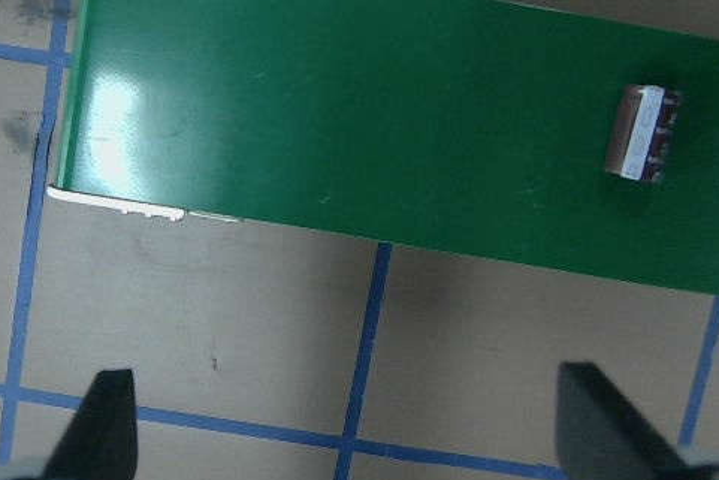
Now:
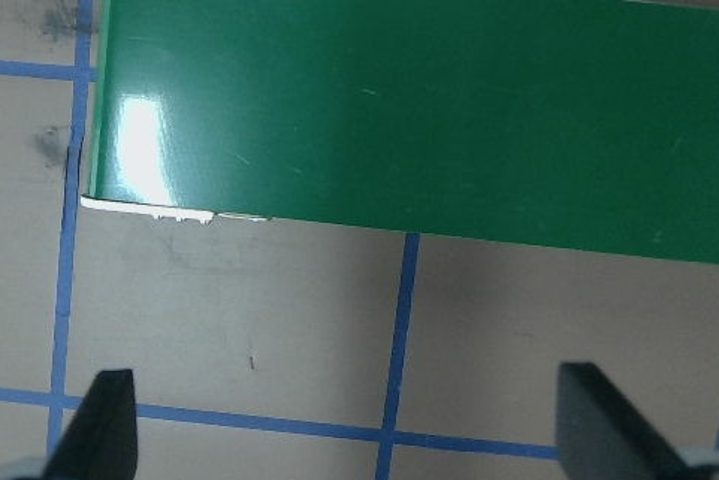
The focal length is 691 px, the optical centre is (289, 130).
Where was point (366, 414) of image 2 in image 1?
[328, 421]
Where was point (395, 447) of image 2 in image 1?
[355, 456]
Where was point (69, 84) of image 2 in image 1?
[42, 69]
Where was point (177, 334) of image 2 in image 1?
[139, 331]
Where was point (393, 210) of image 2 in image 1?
[368, 218]
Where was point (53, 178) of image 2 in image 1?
[20, 165]
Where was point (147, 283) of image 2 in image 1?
[112, 277]
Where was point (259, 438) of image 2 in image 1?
[217, 440]
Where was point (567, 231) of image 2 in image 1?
[540, 249]
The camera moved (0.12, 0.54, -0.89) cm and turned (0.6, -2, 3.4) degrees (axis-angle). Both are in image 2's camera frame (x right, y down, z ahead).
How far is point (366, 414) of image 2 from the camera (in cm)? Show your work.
Same point in image 1: (328, 421)
Lens distortion: small
Corrected for the turn = (328, 421) rotated by (-0.6, 2, -3.4) degrees = (370, 427)
Parallax in y = 427 - 414 = 13 px
Pixels from centre = 427 - 130 = 297 px
Depth = (focal length * move down - pixels from centre * move ahead) / parallax = (691 * 0.54 - 297 * (-0.89)) / 13 = (373.14 - (-264.33)) / 13 = 637.47 / 13 = 49.0 cm
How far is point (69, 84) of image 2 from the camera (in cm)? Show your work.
Same point in image 1: (42, 69)
Lens distortion: small
Corrected for the turn = (42, 69) rotated by (-0.6, 2, -3.4) degrees = (66, 91)
Parallax in y = 91 - 84 = 7 px, too small to triangulate
Depth ~ 48.1 cm
